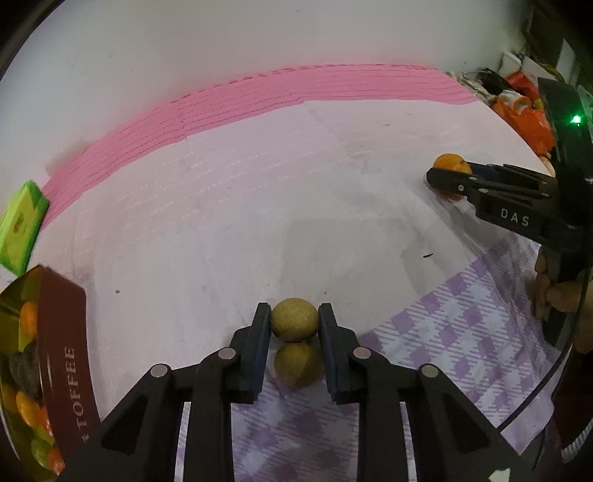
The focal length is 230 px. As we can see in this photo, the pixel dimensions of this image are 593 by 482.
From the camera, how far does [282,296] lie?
130 mm

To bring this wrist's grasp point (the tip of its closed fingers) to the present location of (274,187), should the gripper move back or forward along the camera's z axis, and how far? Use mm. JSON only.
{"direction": "forward", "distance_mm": 38}

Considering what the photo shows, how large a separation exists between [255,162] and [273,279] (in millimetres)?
106

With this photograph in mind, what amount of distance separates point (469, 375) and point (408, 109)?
1.039ft

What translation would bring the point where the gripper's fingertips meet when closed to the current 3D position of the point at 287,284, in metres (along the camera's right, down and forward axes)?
(-0.004, -0.016, 0.003)

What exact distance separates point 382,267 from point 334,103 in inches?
8.53

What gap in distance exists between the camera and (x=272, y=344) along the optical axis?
113 millimetres

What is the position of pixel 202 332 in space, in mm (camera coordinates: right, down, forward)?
(-54, 47, 120)

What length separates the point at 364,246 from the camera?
0.144 meters

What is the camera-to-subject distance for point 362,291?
5.12 inches

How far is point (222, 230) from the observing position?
0.498 ft

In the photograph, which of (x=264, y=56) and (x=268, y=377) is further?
(x=264, y=56)

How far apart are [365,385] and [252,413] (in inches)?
2.89

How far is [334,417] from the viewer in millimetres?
97

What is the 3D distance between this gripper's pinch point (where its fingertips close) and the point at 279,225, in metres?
0.058

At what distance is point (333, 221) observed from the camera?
0.153 metres

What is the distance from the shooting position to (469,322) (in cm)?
11.6

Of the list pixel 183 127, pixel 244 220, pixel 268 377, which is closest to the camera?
pixel 268 377

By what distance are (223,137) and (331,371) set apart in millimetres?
224

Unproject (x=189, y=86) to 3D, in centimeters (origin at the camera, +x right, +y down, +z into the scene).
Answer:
(-16.9, -26.7, 26.7)

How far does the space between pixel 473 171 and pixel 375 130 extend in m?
0.111

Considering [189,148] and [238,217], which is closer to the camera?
[238,217]

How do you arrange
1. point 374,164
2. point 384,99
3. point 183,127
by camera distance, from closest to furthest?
point 374,164
point 183,127
point 384,99

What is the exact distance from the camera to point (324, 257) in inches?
5.55

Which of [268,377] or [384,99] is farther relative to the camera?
[384,99]

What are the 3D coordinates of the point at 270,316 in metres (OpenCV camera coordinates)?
(-0.012, 0.031, 0.108)

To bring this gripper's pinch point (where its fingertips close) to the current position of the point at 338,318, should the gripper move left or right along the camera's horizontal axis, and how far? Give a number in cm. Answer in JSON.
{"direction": "right", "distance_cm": 2.5}
